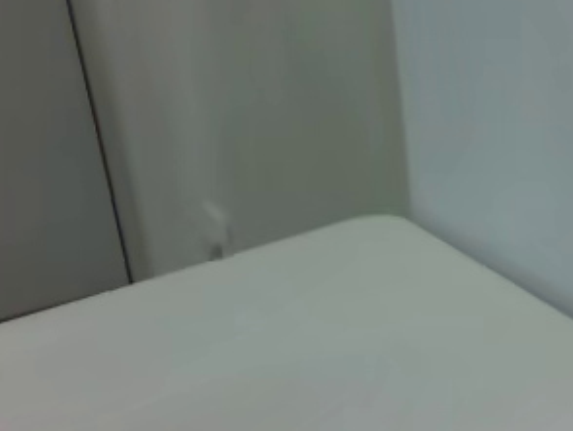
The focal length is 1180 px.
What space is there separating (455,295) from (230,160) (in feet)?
1.799

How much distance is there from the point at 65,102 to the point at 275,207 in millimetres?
689

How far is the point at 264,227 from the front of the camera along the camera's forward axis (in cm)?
116.7

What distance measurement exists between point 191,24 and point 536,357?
674 mm

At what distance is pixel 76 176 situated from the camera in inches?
69.52

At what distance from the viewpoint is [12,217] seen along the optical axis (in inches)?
70.10

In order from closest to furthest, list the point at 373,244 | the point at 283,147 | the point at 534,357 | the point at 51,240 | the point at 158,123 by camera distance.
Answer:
1. the point at 534,357
2. the point at 373,244
3. the point at 283,147
4. the point at 158,123
5. the point at 51,240

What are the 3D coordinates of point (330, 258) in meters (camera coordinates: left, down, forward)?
(-0.028, 0.027, 0.746)

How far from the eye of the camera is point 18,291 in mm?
1830

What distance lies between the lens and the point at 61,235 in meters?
1.803

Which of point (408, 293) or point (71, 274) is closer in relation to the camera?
point (408, 293)

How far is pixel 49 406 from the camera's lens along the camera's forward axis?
62.3cm

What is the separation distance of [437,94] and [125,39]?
802 millimetres

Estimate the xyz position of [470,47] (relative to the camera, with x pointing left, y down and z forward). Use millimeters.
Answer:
(-99, -91, 633)

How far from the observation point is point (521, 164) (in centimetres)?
63.5

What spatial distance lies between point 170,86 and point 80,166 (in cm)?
48.6

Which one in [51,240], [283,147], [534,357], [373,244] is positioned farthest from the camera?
[51,240]

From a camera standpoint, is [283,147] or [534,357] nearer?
[534,357]

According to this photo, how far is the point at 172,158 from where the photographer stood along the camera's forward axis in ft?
4.557

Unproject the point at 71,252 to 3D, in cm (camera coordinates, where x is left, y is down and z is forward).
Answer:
(32.4, 5.6, 181.7)

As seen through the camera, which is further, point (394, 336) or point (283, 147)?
point (283, 147)

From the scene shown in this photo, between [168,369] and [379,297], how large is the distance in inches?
5.16

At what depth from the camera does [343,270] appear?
72.9 cm
